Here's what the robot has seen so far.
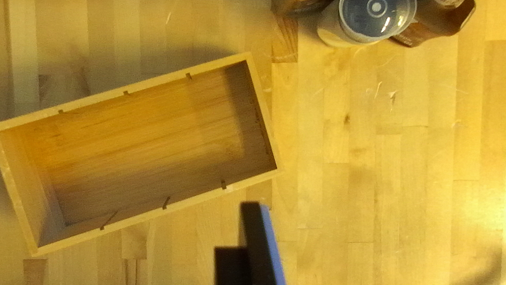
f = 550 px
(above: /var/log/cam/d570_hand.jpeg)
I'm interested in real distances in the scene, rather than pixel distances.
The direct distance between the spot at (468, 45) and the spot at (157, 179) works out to 36.1 cm.
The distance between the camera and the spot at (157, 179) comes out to 59.6 cm.
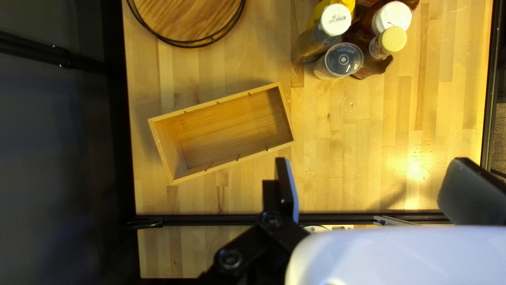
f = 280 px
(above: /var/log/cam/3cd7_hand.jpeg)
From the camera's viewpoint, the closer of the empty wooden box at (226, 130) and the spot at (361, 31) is the spot at (361, 31).
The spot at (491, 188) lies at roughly 11.9 cm from the camera.
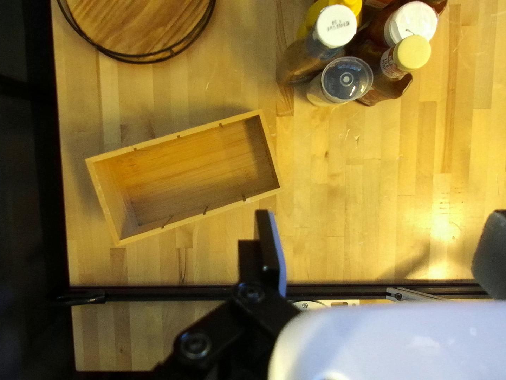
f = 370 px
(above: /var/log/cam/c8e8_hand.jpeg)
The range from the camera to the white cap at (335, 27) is 38.7 cm.
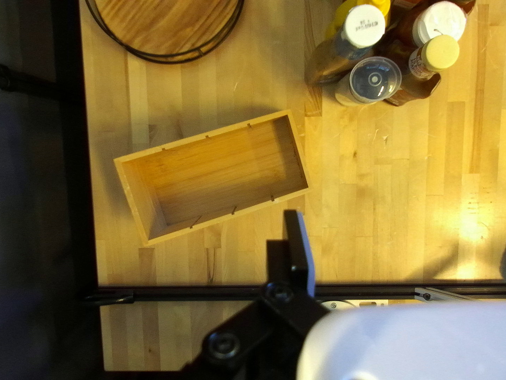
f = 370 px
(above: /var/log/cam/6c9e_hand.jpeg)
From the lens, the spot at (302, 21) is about 58.2 cm away.
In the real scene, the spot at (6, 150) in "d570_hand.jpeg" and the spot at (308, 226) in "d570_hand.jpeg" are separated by 32.7 cm, point to point.
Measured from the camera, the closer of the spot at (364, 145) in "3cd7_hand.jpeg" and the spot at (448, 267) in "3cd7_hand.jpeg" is the spot at (448, 267) in "3cd7_hand.jpeg".
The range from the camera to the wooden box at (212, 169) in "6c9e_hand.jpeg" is 60.1 cm.
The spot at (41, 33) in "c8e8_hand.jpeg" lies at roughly 80.8 cm from the camera.
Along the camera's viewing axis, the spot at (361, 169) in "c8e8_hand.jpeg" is 61.7 cm out.
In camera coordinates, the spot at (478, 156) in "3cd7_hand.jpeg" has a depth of 60.0 cm.
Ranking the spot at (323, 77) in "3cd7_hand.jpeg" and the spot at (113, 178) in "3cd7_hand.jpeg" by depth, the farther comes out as the spot at (113, 178) in "3cd7_hand.jpeg".
